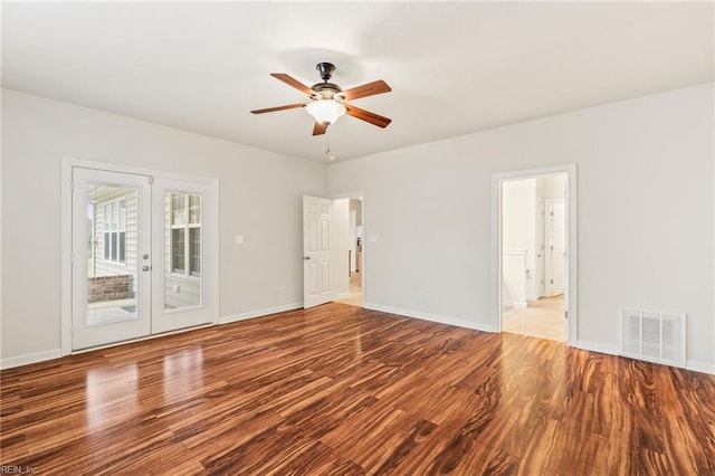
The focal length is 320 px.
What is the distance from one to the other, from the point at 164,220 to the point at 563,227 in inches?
298

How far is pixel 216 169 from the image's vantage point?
4.86m

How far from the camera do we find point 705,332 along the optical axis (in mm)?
3164

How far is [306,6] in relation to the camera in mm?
2051

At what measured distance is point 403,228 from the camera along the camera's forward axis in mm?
5449

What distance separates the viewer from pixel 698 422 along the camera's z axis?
2275mm

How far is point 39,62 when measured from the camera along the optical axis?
272cm

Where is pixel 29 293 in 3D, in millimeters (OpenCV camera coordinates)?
(-3430, 578, 3383)

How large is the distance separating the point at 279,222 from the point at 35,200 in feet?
10.1

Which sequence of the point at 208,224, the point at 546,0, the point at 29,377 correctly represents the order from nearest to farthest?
the point at 546,0 < the point at 29,377 < the point at 208,224

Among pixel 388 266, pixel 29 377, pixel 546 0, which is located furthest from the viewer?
pixel 388 266

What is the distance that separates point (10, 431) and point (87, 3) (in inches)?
113

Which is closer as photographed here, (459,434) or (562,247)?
(459,434)

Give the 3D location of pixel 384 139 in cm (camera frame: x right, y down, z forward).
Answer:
(41, -149, 489)

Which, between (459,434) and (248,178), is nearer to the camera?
(459,434)

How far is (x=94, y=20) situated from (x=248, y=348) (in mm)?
3286

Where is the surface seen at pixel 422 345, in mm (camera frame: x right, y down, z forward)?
(790, 1303, 3910)

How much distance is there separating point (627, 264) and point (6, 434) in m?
5.57

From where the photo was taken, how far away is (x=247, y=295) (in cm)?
523

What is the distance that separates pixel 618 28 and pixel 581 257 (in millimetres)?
2417

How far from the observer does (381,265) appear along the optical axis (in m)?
5.76

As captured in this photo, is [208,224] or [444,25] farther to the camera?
[208,224]

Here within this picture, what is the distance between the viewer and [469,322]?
4668 millimetres
